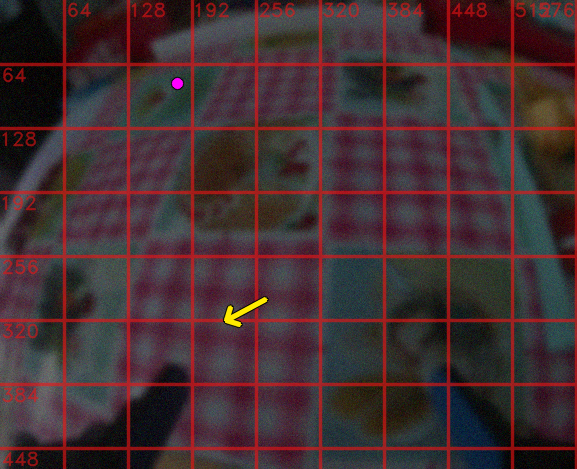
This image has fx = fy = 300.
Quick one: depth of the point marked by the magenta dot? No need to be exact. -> Around 31 cm.
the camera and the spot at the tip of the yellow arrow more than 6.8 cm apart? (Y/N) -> Y.
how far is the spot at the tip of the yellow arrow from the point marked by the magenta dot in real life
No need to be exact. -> Around 29 cm.
